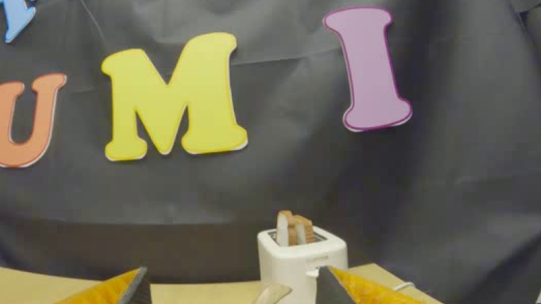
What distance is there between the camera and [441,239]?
0.692m

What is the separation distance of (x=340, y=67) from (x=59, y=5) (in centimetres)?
90.6

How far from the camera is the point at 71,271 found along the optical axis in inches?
30.03

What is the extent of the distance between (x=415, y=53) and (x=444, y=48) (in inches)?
3.05

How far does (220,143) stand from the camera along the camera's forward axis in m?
0.741

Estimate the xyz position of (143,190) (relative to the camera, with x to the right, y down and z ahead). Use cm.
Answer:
(-29.5, 10.3, 75.4)

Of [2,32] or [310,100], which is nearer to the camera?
[310,100]

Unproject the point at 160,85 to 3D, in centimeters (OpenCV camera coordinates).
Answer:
(-25.9, -18.3, 77.3)

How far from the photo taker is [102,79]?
2.650 feet

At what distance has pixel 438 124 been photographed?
0.694 m

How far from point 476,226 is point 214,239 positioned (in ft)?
1.995

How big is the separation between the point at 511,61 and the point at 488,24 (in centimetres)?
11.3

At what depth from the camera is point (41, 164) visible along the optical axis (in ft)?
2.633

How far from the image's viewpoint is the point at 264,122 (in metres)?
0.734

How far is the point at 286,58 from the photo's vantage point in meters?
0.741

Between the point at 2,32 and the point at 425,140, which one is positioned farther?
the point at 2,32
